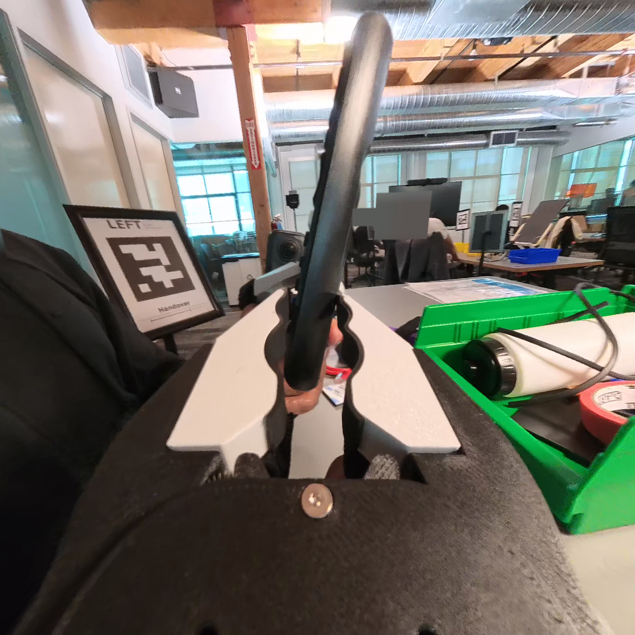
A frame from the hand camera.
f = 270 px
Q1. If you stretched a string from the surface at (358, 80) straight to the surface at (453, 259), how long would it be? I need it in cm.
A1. 261.9 centimeters.

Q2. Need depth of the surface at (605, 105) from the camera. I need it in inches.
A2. 175.4 inches.

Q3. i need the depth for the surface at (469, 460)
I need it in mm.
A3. 62 millimeters.

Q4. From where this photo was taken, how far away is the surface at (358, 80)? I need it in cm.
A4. 12.1 centimeters.

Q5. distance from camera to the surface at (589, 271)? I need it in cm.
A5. 376.9 centimeters.

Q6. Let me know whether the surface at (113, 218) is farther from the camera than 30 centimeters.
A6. Yes.

